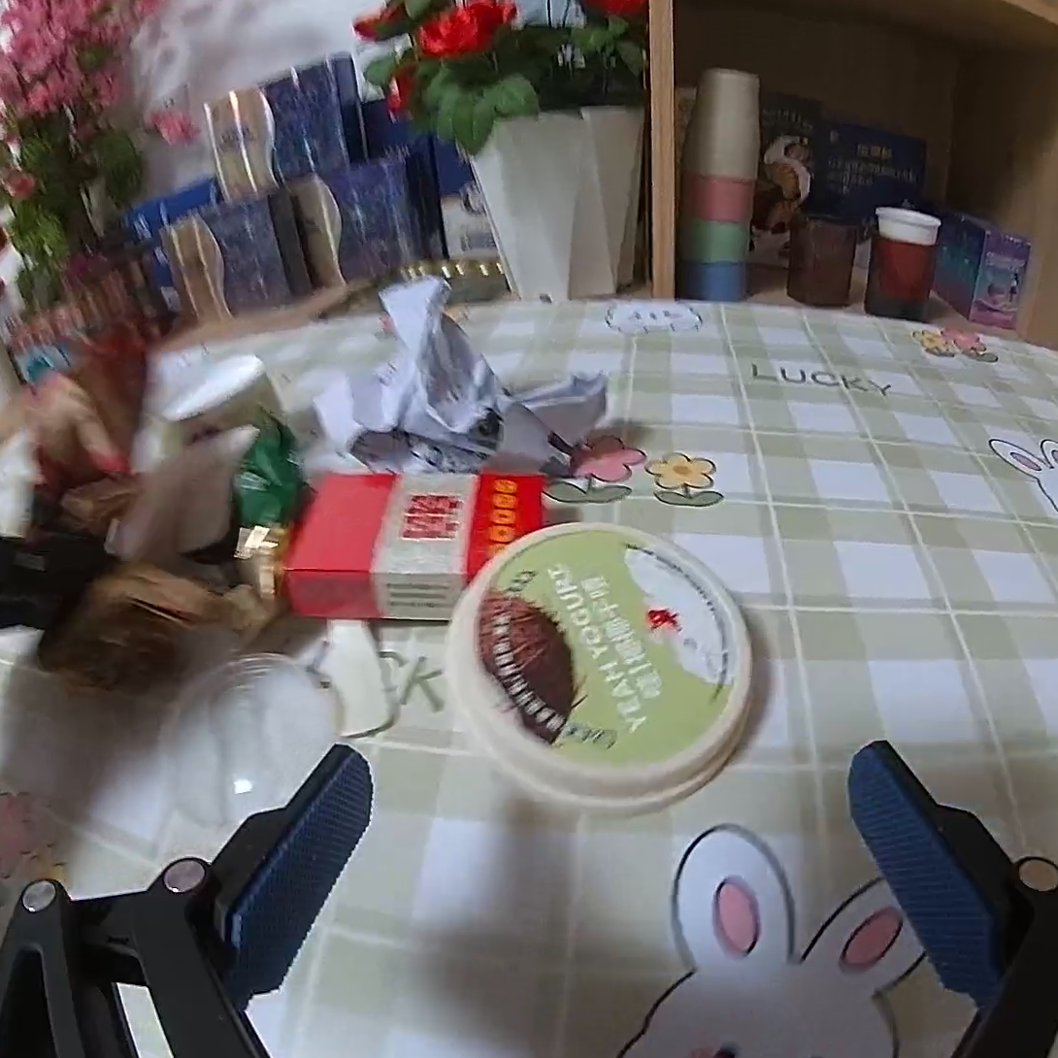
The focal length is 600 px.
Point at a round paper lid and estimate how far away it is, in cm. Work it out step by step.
Location: (598, 657)
Opposite edges: (447, 666), (751, 666)
Span in the image = 751 - 447 = 304 px
Physical span ~ 8.3 cm
Distance from the camera = focal length * physical span / span in the image = 600 * 8.3 / 304 = 16.4 cm
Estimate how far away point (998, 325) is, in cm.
52.9
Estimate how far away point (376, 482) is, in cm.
21.3
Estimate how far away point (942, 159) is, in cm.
57.6
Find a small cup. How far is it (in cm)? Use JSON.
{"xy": [818, 241], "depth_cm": 49.1}
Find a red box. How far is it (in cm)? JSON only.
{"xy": [381, 547], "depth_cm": 18.8}
